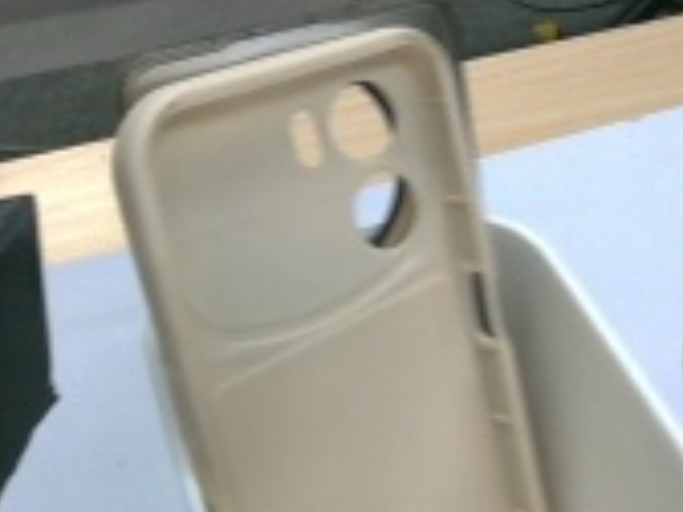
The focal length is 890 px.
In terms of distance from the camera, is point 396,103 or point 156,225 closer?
point 156,225

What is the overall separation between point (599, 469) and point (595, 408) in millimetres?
14

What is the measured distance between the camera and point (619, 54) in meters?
0.496

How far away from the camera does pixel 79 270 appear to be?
13.26 inches

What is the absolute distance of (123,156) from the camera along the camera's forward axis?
0.165m

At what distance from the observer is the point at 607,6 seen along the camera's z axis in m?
1.792

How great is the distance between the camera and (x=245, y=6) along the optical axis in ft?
5.904

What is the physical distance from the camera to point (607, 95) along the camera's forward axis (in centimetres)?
46.9

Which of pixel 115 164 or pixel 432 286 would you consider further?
pixel 432 286

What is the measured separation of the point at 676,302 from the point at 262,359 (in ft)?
0.678

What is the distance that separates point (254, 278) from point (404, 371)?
0.046 m

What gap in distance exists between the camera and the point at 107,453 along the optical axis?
282 mm

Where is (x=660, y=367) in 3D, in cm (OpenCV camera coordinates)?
(11.1, 3.8, 31.6)

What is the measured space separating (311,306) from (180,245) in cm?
3.3

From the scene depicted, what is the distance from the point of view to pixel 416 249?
20.9 centimetres

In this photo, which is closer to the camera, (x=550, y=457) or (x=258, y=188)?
(x=258, y=188)

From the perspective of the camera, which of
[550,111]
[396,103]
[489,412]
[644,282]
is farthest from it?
[550,111]

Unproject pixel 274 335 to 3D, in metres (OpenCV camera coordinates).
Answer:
(-0.014, 0.017, 0.189)

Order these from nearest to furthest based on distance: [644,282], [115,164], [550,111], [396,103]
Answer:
[115,164] → [396,103] → [644,282] → [550,111]

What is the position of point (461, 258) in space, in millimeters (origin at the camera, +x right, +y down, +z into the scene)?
(28, 0, 214)

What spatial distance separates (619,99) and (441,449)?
308mm

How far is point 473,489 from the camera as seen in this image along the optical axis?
0.224 meters
